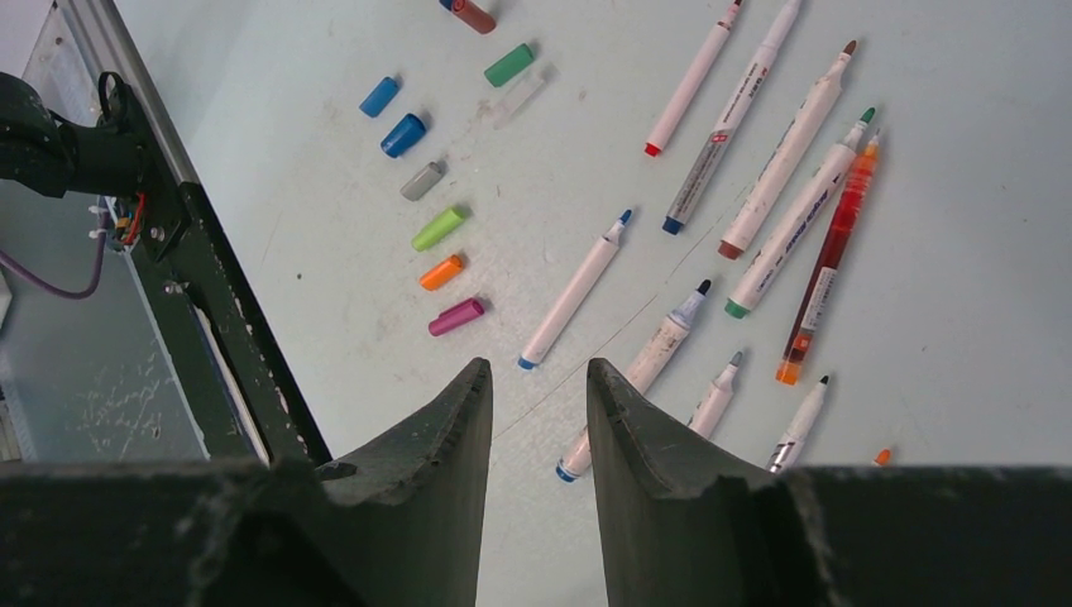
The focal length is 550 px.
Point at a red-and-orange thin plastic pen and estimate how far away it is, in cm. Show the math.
Location: (809, 315)
Edge pixels: (785, 382), (874, 134)
Span in pixels = √((874 - 785)² + (382 - 134)²) = 263 px
Actual span ≈ 12.0 cm
Depth = focal length · actual span / span in pixels = 550 · 12.0 / 263 = 25.1 cm
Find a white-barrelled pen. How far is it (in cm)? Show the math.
Location: (604, 247)
Edge pixels: (523, 369), (630, 211)
Span in pixels = √((630 - 523)² + (369 - 211)²) = 191 px
Actual span ≈ 11.2 cm
Depth = focal length · actual span / span in pixels = 550 · 11.2 / 191 = 32.3 cm
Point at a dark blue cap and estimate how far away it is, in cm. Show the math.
Location: (407, 132)
Edge pixels: (386, 153), (419, 120)
Span in pixels = √((419 - 386)² + (153 - 120)²) = 47 px
Actual span ≈ 3.3 cm
Depth = focal length · actual span / span in pixels = 550 · 3.3 / 47 = 38.6 cm
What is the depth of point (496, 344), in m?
0.349
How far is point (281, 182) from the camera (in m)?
0.454
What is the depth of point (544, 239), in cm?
33.2
